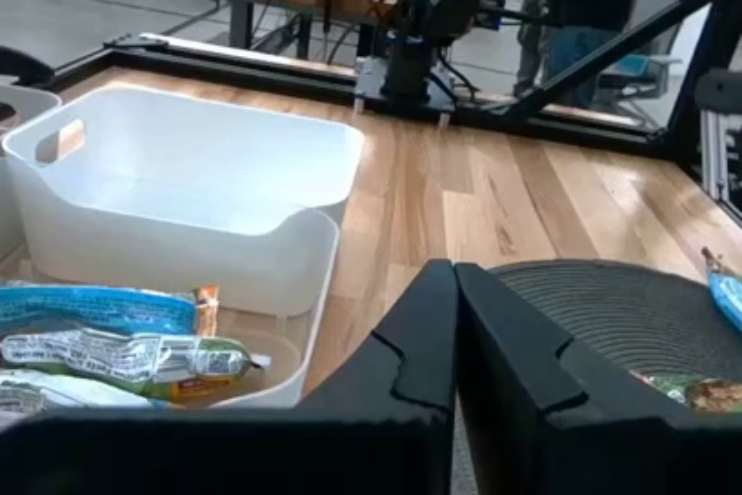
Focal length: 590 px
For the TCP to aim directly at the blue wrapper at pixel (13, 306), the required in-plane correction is 205 millimetres left and 95 millimetres down.
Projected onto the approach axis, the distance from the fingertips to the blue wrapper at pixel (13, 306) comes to 153 millimetres.
